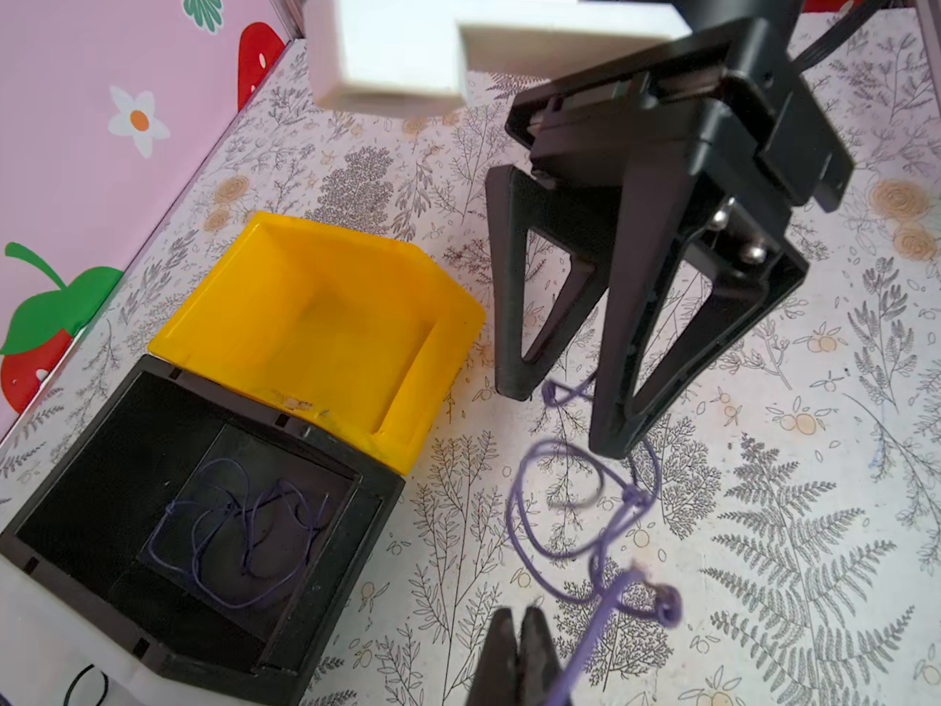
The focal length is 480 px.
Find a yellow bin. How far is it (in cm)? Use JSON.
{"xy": [420, 381], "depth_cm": 30.2}
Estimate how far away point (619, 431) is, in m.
0.16
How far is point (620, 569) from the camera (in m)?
0.27
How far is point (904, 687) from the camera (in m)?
0.23
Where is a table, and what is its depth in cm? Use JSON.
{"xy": [821, 574], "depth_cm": 25.2}
